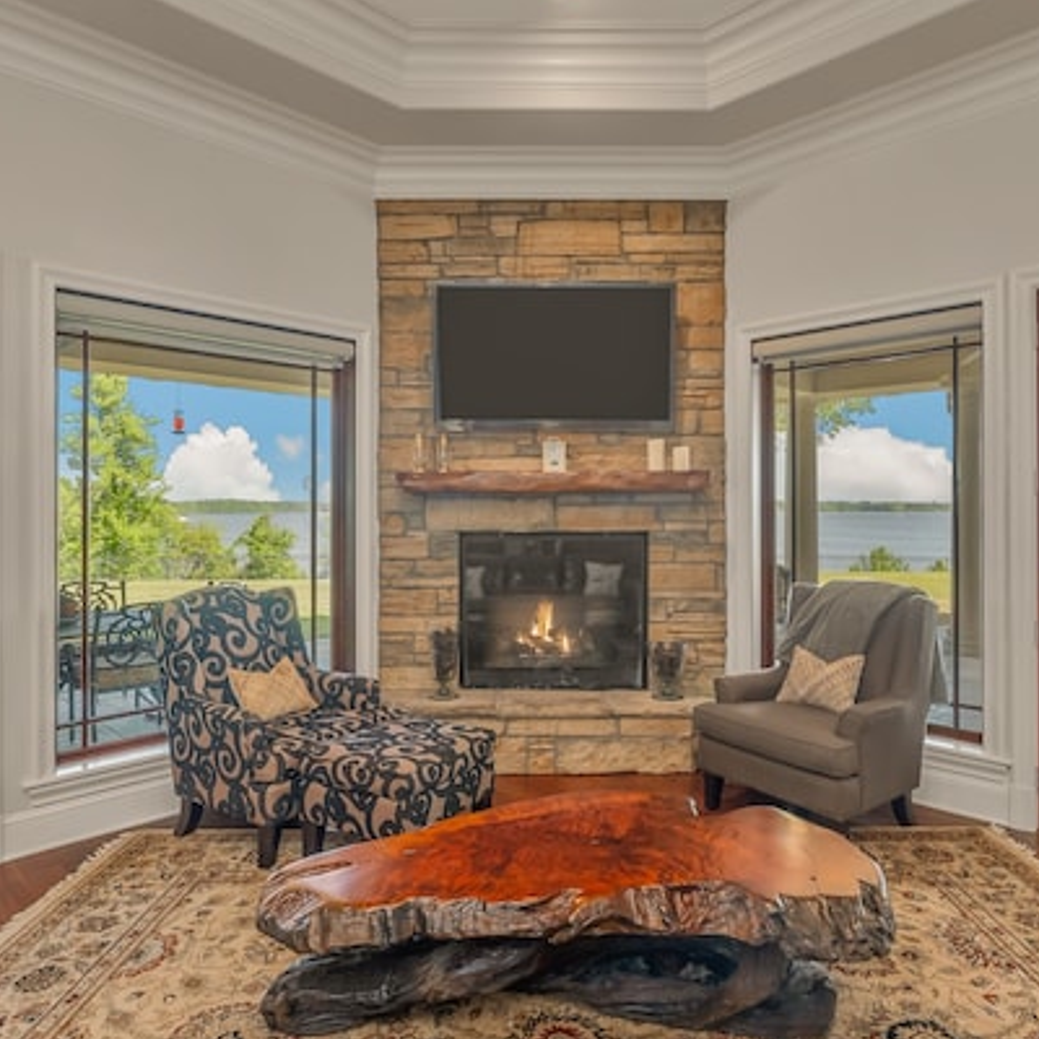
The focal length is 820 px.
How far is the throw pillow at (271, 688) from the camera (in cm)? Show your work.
Edge pixels: (233, 696), (308, 682)
True size ≈ 33.0 cm
Size in pixels = √((308 − 233)² + (696 − 682)²) = 76 px
Distance = focal length × true size / size in pixels = 820 × 33.0 / 76 = 356.1 cm
